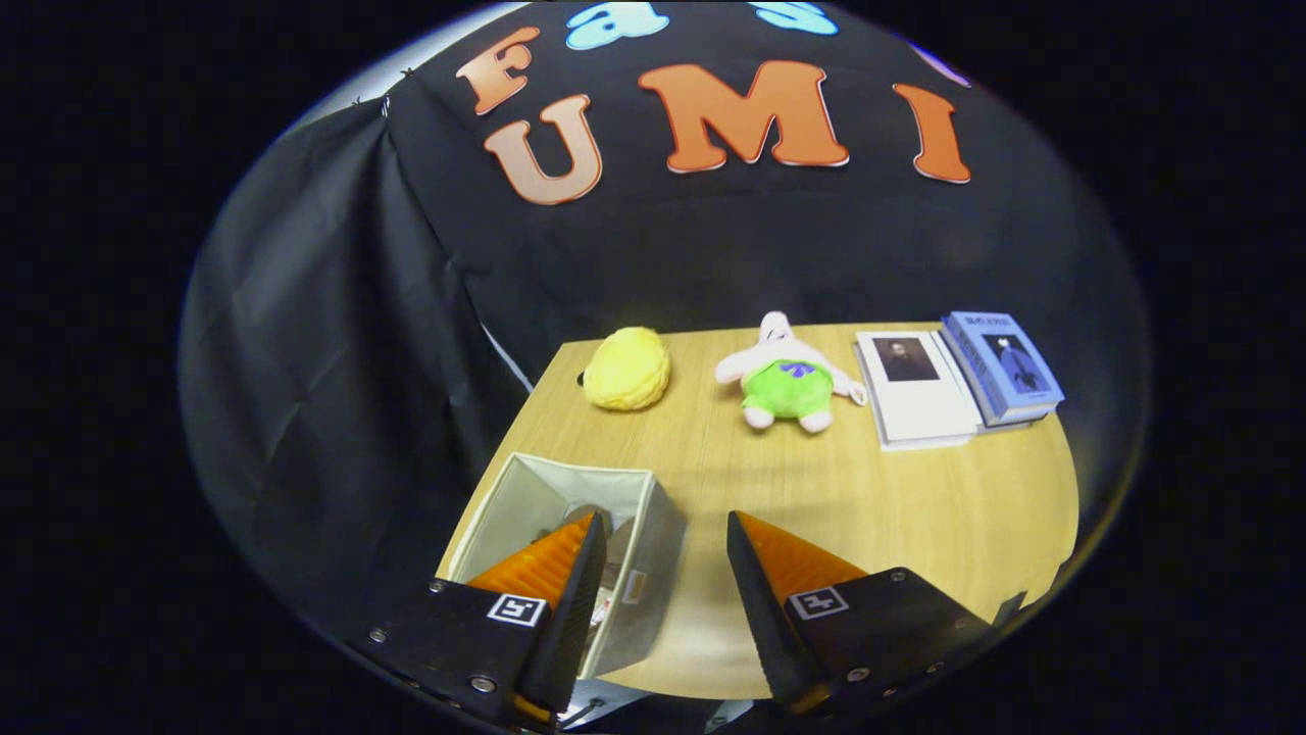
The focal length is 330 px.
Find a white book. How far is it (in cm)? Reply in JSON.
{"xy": [915, 388], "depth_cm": 44.1}
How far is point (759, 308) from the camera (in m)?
0.759
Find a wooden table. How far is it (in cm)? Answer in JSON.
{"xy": [918, 509], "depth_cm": 32.4}
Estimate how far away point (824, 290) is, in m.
0.673
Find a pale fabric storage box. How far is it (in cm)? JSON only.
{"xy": [624, 487], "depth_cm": 34.5}
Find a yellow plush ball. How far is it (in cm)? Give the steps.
Position in the image: (628, 370)
Endpoints: (594, 353), (666, 389)
Size in the image = √((666 - 594)² + (389 - 353)²) = 80 px
Actual size ≈ 14.9 cm
Depth = focal length · actual size / size in the image = 330 · 14.9 / 80 = 61.5 cm
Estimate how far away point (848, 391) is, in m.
0.503
